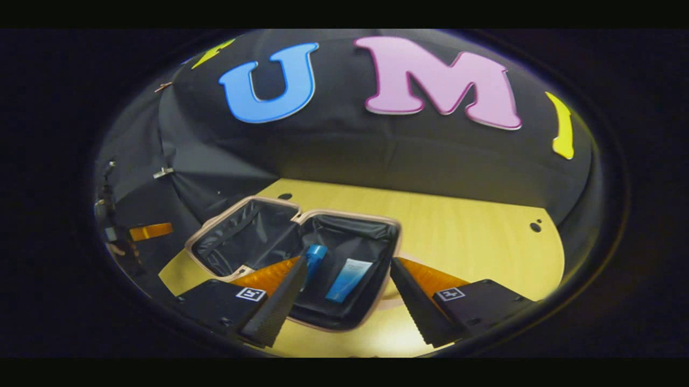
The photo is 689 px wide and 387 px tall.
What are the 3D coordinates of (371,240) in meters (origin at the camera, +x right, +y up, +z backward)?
(0.055, -0.081, -0.332)

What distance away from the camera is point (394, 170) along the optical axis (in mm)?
425

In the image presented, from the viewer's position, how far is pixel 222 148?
0.441 m

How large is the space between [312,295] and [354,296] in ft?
0.247

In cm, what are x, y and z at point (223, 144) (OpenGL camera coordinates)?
(-46.2, 26.9, -43.1)

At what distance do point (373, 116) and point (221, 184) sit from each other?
27.37 inches

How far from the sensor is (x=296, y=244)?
0.321 meters

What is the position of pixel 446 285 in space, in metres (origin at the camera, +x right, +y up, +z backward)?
(0.070, -0.061, -0.080)

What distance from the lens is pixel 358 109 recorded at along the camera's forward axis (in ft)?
1.007

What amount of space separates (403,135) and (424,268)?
334 millimetres

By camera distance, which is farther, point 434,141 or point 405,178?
point 405,178

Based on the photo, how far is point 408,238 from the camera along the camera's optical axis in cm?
34.9

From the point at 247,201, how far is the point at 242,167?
9.73 inches

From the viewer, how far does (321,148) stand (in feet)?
1.425

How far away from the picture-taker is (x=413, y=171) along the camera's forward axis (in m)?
0.405

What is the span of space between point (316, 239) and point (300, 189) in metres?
0.279

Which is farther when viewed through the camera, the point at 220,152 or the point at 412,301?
the point at 220,152

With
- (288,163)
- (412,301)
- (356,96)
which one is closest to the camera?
(412,301)

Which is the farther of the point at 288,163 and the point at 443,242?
the point at 288,163

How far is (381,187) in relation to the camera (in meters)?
0.501

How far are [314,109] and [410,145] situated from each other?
0.853 feet

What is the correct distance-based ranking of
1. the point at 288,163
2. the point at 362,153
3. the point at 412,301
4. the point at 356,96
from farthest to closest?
the point at 288,163, the point at 362,153, the point at 356,96, the point at 412,301

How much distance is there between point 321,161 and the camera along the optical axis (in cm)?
48.0
